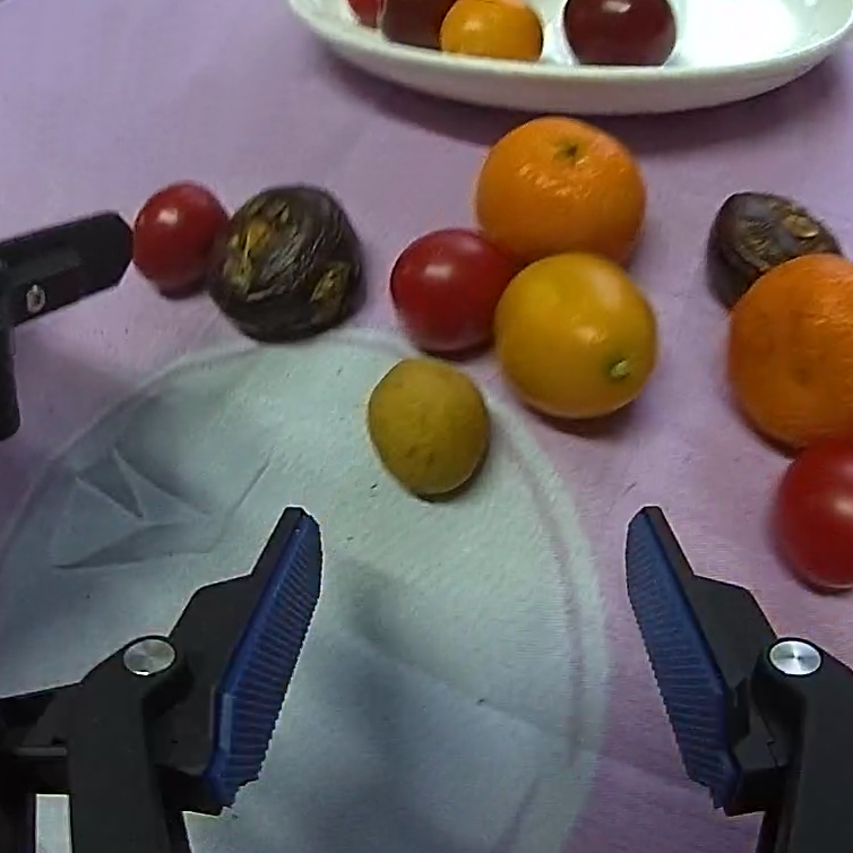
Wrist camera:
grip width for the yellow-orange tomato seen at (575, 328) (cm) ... 4
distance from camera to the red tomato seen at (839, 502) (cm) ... 12
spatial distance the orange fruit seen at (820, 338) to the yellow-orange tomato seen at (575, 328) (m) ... 0.05
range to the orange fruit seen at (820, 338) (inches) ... 5
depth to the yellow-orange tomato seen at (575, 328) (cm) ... 14
